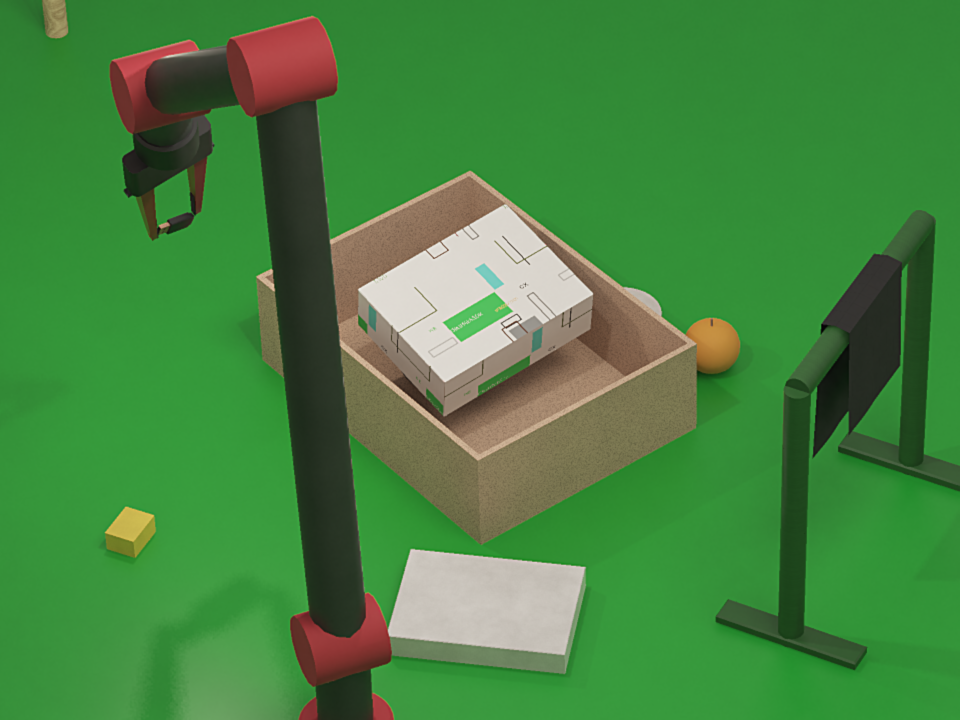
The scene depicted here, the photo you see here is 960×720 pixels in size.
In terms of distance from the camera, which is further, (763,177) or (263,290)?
(763,177)

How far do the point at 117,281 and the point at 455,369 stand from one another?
517mm

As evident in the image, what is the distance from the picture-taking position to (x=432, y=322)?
15.557 ft

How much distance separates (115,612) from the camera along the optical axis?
460.2 centimetres

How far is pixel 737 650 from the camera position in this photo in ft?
14.87

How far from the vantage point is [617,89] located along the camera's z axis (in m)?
5.29

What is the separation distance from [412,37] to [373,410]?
78.4cm

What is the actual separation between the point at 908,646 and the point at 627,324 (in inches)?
20.62

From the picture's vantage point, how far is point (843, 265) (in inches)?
197.45

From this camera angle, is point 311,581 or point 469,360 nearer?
point 311,581

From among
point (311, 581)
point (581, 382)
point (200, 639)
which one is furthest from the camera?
point (581, 382)

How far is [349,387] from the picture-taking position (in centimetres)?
476.4

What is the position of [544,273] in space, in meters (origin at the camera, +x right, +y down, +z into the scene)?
(0.071, -0.095, 4.787)

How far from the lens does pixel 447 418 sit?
482.3cm

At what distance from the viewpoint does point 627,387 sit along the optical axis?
15.383 ft

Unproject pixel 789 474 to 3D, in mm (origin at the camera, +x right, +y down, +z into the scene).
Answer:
(310, 115, 4382)

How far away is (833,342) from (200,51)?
715 millimetres
